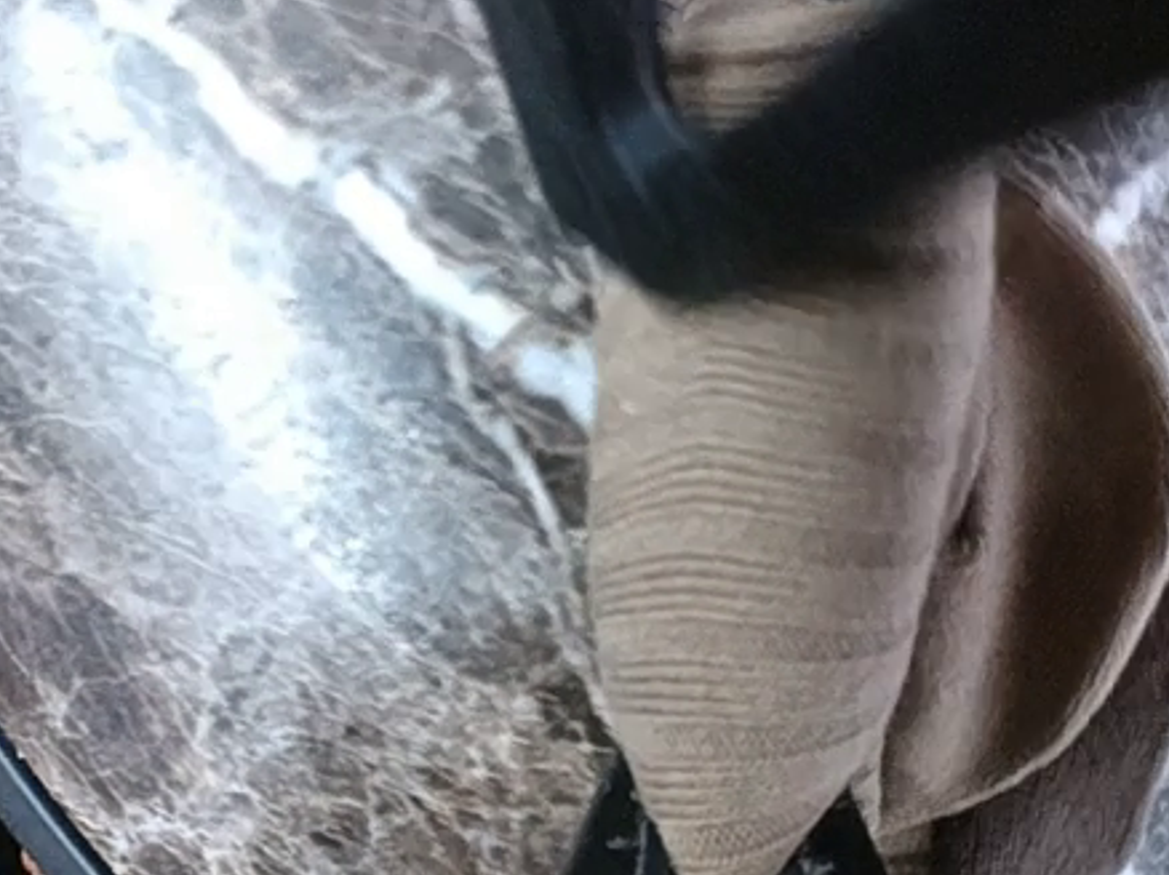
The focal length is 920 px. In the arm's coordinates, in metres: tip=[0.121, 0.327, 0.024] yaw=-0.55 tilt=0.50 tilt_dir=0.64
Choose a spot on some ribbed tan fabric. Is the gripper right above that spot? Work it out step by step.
Ribbed tan fabric: at (900, 518)
Spot straight below the gripper: (711, 733)
Error right in the picture: about 0.010 m
Error up in the picture: about 0.025 m
Picture right, in the arm's axes = (cos(yaw), sin(yaw)) = (cos(-0.55), sin(-0.55)) = (0.853, -0.523)
Picture up, in the arm's axes = (-sin(yaw), cos(yaw)) = (0.523, 0.853)
Move = error right * picture right + error up * picture up = 0.010 * (0.853, -0.523) + 0.025 * (0.523, 0.853) = (0.022, 0.016) m
Goal = tip + move = (0.121, 0.327) + (0.022, 0.016) = (0.143, 0.343) m
Distance to move = sqrt(0.022^2 + 0.016^2) = 0.027 m
Lined up (within 0.02 m)? 0.027 >= 0.02, so no
